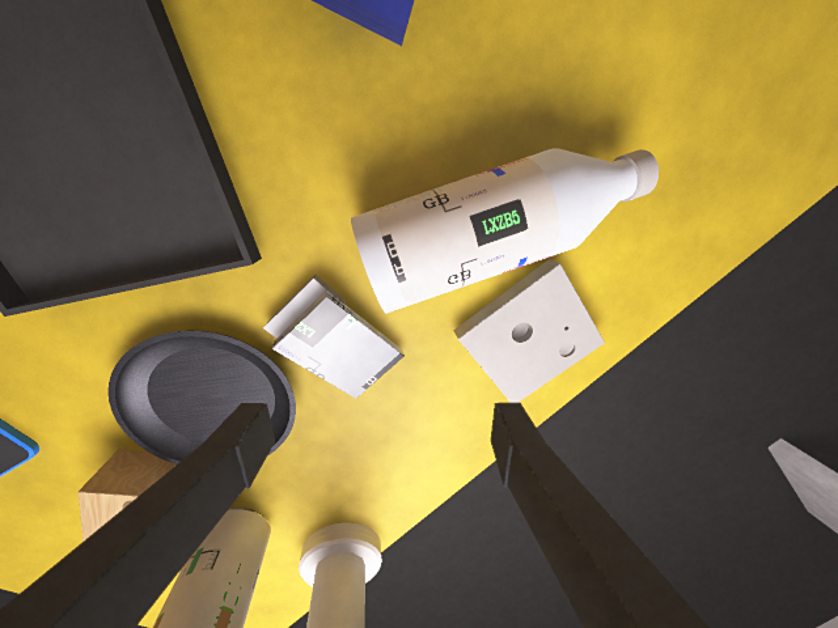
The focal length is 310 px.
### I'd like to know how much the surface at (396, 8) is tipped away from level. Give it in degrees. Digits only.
0

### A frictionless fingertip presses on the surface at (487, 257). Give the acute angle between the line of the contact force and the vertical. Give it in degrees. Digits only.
19

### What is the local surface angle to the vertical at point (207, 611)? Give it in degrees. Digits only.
0

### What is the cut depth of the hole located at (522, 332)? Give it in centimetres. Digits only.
0.9

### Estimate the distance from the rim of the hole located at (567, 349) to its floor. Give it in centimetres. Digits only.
0.3

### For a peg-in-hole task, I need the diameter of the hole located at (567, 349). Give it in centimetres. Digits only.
1.5

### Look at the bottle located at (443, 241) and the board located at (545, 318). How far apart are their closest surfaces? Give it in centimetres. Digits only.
2.1

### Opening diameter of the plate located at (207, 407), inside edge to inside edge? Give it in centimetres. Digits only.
12.9

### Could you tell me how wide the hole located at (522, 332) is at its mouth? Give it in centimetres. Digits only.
1.9

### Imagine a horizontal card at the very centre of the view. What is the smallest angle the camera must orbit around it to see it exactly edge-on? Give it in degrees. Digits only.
66

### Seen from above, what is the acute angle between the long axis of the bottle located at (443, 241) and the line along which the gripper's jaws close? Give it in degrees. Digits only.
18

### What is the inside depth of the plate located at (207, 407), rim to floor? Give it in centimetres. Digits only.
1.1

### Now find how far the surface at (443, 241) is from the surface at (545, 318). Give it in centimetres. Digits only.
13.5

